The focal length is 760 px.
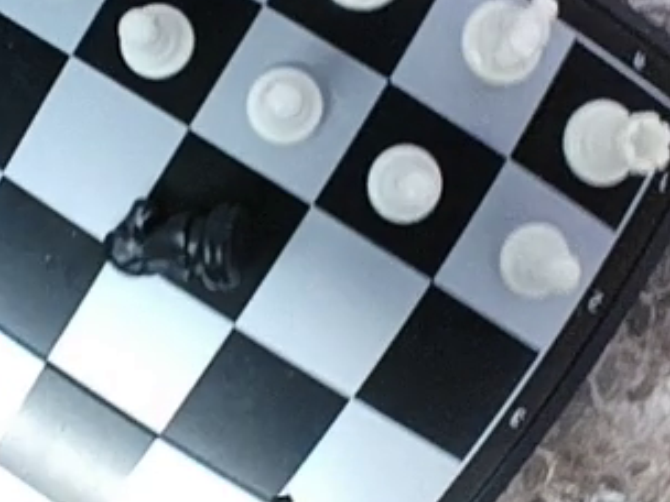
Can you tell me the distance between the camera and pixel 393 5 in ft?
0.52

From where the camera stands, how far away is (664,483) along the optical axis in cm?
19.5

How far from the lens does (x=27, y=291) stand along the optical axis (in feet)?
0.54

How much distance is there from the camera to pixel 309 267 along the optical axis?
0.543 ft

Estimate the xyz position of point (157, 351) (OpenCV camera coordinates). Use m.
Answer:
(-0.039, 0.023, 0.167)

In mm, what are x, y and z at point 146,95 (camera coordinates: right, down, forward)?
(-41, -34, 159)

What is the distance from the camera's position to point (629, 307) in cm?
17.2

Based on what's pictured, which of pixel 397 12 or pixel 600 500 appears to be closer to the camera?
pixel 397 12

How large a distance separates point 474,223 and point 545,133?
2.5 cm

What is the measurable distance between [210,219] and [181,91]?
0.100 feet

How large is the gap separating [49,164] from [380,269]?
0.254ft

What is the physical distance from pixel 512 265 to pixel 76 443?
108 mm

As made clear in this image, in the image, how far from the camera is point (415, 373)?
0.17 metres

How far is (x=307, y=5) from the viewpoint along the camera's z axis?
157mm

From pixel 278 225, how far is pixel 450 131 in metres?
0.04

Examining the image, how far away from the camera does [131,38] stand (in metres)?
0.14

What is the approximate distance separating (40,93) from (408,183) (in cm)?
8.4

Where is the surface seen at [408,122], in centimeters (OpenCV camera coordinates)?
(1.6, -2.7, 16.2)

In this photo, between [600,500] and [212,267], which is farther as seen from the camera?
[600,500]

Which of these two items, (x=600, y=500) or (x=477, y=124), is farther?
(x=600, y=500)

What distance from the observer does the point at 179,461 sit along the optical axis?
0.17 metres
